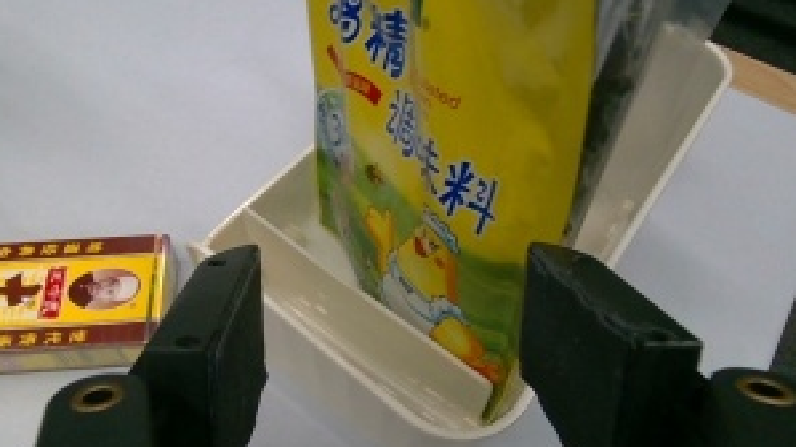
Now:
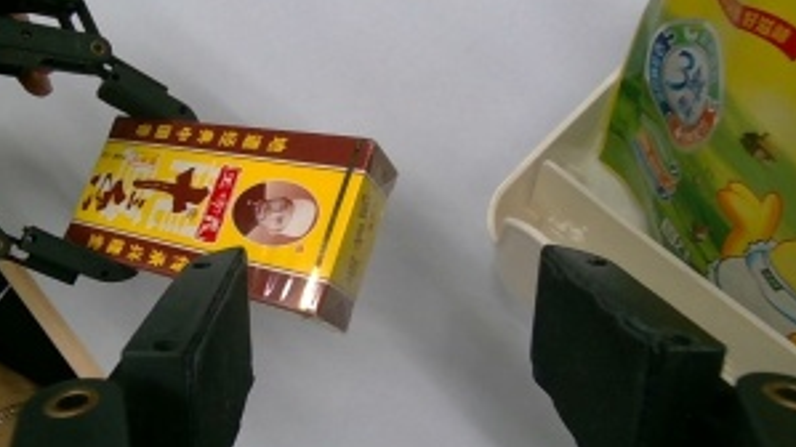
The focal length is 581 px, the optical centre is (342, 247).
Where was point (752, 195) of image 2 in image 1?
[378, 214]
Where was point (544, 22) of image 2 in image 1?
[284, 120]
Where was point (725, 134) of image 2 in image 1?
[358, 171]
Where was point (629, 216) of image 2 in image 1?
[347, 275]
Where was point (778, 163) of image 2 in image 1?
[385, 185]
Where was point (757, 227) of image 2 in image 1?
[386, 240]
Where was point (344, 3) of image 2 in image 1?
[112, 101]
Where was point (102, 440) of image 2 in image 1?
on the gripper
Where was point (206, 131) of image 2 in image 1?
moved
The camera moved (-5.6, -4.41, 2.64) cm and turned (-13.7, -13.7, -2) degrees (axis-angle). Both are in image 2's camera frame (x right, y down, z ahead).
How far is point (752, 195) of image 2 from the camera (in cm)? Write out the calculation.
Same point in image 1: (378, 214)
Lens distortion: small
With the camera's turn undone = (378, 214) rotated by (13.7, 13.7, 2) degrees = (532, 68)
Parallax in x = 532 - 752 = -220 px
Pixels from centre = 532 - 342 = 190 px
Depth = (focal length * move right - pixels from centre * move ahead) / parallax = (581 * (-5.6) - 190 * 2.64) / (-220) = (-3253.6 - 501.6) / (-220) = -3755.2 / (-220) = 17.1 cm
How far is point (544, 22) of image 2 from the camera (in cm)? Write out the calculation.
Same point in image 1: (284, 120)
Lens distortion: small
With the camera's turn undone = (284, 120) rotated by (13.7, 13.7, 2) degrees = (433, -38)
Parallax in x = 433 - 544 = -111 px
Pixels from centre = 433 - 342 = 91 px
Depth = (focal length * move right - pixels from centre * move ahead) / parallax = (581 * (-5.6) - 91 * 2.64) / (-111) = (-3253.6 - 240.24) / (-111) = -3493.84 / (-111) = 31.5 cm
